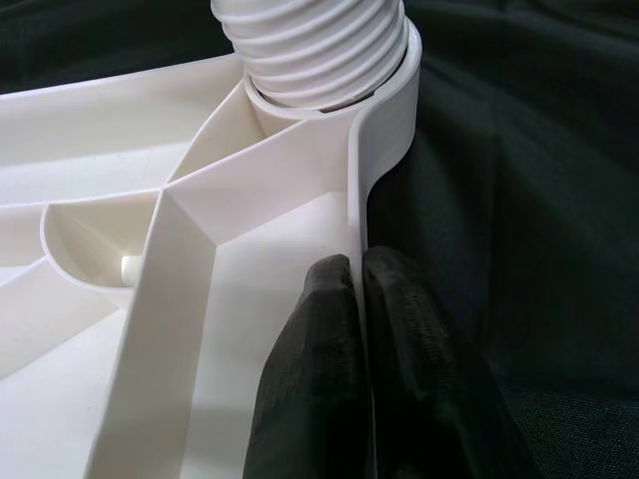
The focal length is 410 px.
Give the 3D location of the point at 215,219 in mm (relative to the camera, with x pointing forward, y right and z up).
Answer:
(157, -42, 7)

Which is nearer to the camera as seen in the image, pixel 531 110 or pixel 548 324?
pixel 548 324

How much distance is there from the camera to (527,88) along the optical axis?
0.575 feet

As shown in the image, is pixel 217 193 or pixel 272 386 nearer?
pixel 272 386

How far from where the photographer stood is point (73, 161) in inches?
8.88

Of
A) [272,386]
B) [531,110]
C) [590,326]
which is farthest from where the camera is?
[531,110]

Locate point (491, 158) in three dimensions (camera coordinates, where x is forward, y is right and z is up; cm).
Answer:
(15.8, 6.6, 3.1)

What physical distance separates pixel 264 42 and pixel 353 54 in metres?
0.025

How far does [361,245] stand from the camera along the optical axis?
0.322ft

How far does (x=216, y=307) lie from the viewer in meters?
0.150

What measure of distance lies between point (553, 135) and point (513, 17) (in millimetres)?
79

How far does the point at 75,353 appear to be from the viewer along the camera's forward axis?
0.153 m

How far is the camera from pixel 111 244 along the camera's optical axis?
0.163m

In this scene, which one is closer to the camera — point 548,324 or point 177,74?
point 548,324

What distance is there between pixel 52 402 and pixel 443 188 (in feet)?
0.534

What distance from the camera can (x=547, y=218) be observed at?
0.456ft

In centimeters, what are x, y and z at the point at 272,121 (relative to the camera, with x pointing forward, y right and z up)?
(14.5, -1.8, 4.2)

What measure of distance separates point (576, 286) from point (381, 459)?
3.62 inches

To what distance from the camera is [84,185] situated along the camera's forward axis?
211 mm

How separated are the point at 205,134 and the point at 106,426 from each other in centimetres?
11.0

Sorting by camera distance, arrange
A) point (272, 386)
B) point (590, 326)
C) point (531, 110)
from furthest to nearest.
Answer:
point (531, 110)
point (590, 326)
point (272, 386)

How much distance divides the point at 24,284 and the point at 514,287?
168 millimetres

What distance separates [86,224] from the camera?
157mm
